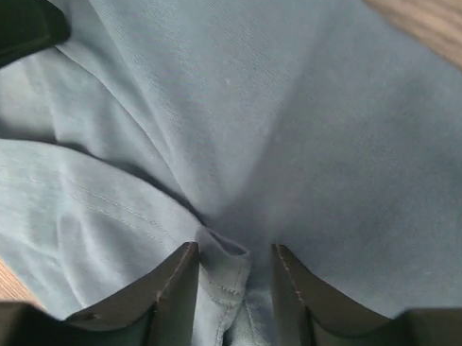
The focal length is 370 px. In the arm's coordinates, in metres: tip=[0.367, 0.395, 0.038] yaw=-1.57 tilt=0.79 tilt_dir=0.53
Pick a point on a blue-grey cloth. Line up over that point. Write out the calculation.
Blue-grey cloth: pixel (236, 116)
Going straight down, the gripper lands at: (238, 246)
Offset right in the image ≈ -0.003 m
Offset up in the image ≈ 0.052 m
Image right, in the arm's axes = (cos(yaw), sin(yaw)) = (cos(-1.57), sin(-1.57)) = (0.001, -1.000)
Image up, in the arm's axes = (-sin(yaw), cos(yaw)) = (1.000, 0.001)
Move = offset right × image right + offset up × image up = -0.003 × (0.001, -1.000) + 0.052 × (1.000, 0.001) = (0.052, 0.003) m
New position = tip + move = (0.367, 0.395) + (0.052, 0.003) = (0.419, 0.398) m
Distance to move = √(0.052² + 0.003²) = 0.052 m
Already lined up (within 0.02 m)? 0.052 ≥ 0.02, so no
